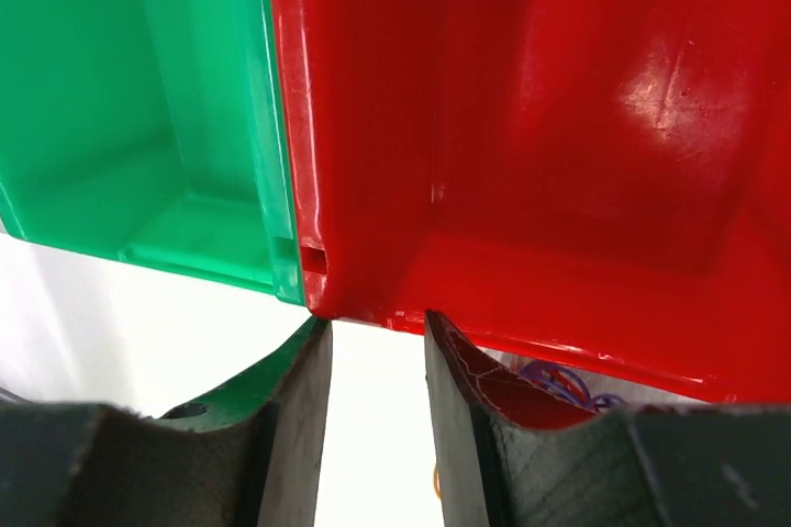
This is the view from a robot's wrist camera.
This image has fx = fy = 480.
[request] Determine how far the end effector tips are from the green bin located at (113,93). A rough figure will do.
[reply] 13 centimetres
